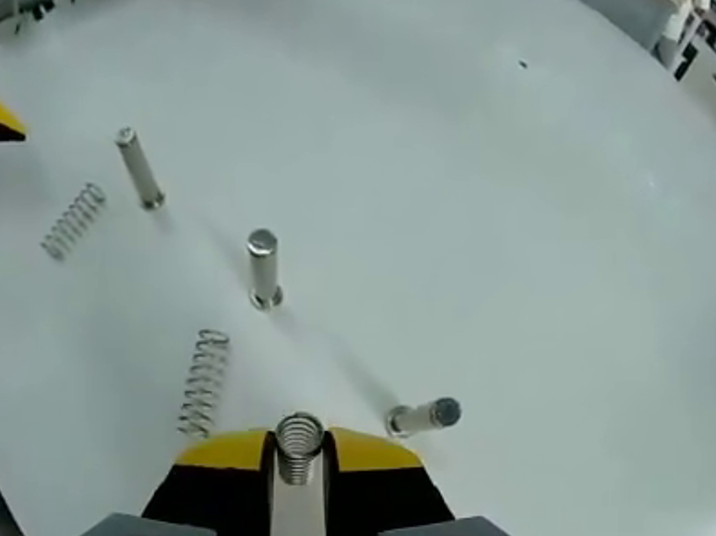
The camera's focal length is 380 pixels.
In this image, the depth of the spot at (381, 149) is roughly twenty-six centimetres.
Looking at the spot at (499, 149) and the spot at (448, 413), what sits nearer the lens is the spot at (448, 413).
The real-world distance between the spot at (381, 149) and the spot at (327, 216) is approximately seven centimetres.
The range from the camera to the spot at (327, 216) is twenty-three centimetres.
